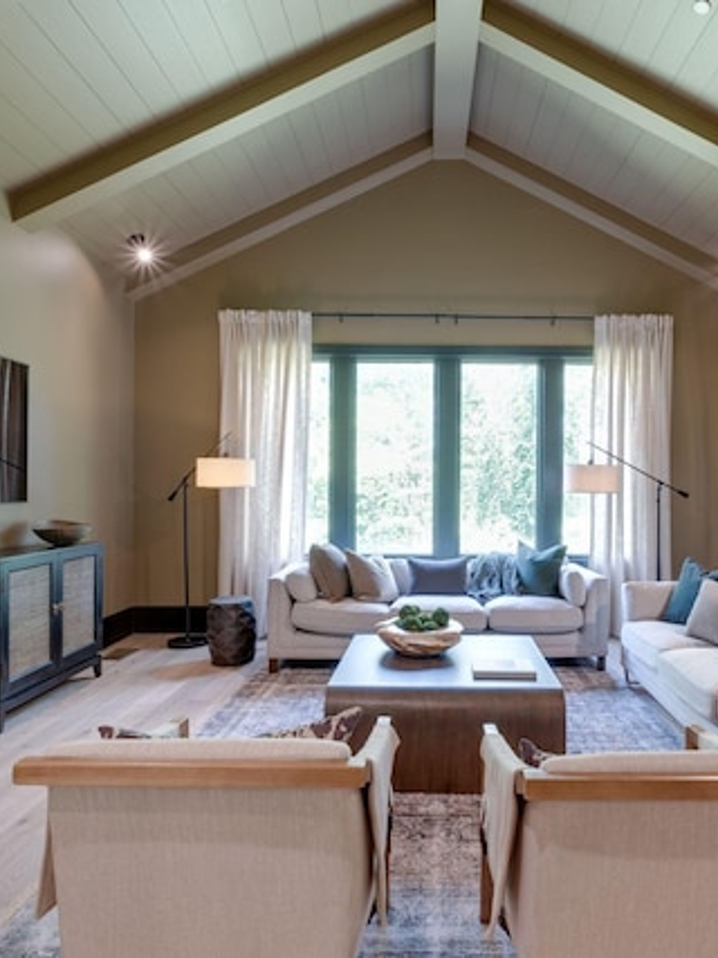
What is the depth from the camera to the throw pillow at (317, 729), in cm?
165.8
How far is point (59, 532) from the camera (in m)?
4.191
